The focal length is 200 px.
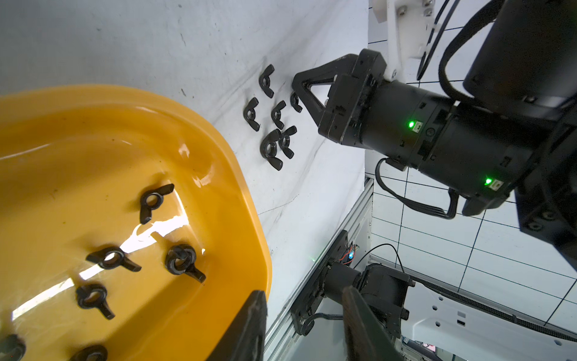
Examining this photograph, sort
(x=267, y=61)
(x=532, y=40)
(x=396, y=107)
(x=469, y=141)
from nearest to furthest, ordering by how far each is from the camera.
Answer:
(x=532, y=40)
(x=469, y=141)
(x=396, y=107)
(x=267, y=61)

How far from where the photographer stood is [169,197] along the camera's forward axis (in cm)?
14.1

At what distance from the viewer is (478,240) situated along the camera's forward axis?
514mm

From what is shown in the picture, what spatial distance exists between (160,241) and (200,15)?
0.15m

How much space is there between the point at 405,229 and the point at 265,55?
637 mm

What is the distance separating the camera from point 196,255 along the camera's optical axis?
16.2 centimetres

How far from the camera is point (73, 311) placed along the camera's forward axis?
11.3 centimetres

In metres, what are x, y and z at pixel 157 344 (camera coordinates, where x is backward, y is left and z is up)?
(-0.146, 0.091, -0.107)

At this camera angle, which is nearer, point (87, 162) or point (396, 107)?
point (87, 162)

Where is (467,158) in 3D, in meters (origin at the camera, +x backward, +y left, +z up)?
(-0.131, -0.119, 0.013)

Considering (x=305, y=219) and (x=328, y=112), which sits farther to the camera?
(x=305, y=219)

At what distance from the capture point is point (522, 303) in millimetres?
508

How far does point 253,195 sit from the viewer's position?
0.22 m

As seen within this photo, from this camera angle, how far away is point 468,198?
13.9cm

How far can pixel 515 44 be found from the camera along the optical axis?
101mm

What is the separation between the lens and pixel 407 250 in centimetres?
65.4

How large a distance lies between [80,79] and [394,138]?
19.4 cm

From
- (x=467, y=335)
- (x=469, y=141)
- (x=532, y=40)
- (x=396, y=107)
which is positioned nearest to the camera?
(x=532, y=40)

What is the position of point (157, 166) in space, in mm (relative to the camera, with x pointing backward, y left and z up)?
(-133, 83, 8)

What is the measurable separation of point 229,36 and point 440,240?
693mm

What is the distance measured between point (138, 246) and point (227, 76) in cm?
13.3

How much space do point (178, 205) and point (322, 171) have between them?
241 millimetres

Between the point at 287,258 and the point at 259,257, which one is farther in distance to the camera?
the point at 287,258
